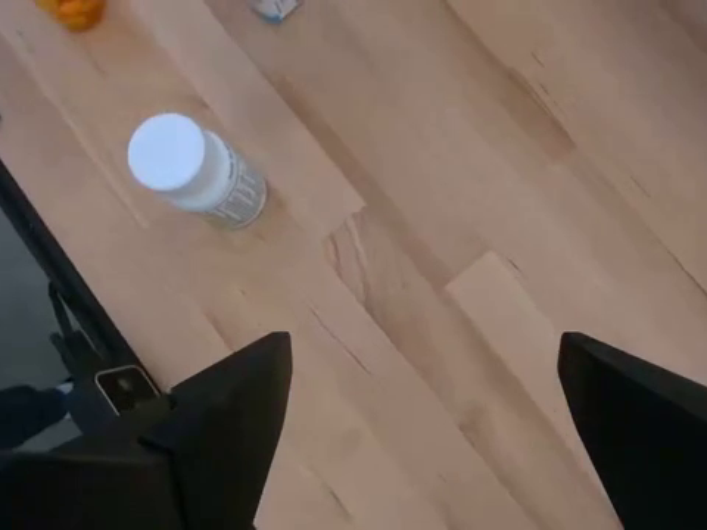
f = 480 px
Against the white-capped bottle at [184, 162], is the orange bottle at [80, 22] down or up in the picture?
up
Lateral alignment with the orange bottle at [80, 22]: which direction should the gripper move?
left
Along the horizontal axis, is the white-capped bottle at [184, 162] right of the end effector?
no
